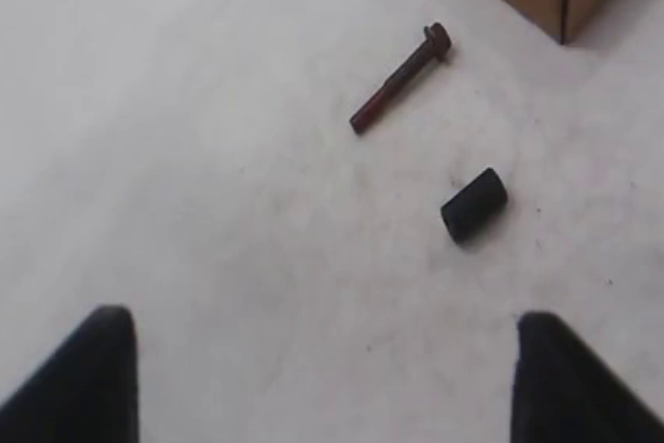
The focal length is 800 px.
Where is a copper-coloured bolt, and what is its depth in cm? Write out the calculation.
Position in the image: (398, 79)
Endpoints: (359, 134), (445, 30)
Size in pixels = sqrt((445 - 359)**2 + (134 - 30)**2) = 135 px
True size ~ 7.2 cm
Depth = focal length * true size / size in pixels = 800 * 7.2 / 135 = 42.7 cm
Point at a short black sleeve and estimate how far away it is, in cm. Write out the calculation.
Position in the image: (473, 205)
Endpoints: (448, 230), (502, 181)
Size in pixels = sqrt((502 - 448)**2 + (230 - 181)**2) = 73 px
True size ~ 3.4 cm
Depth = focal length * true size / size in pixels = 800 * 3.4 / 73 = 37.3 cm
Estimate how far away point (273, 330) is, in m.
0.39
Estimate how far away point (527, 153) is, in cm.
39.0
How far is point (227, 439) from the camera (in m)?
0.38
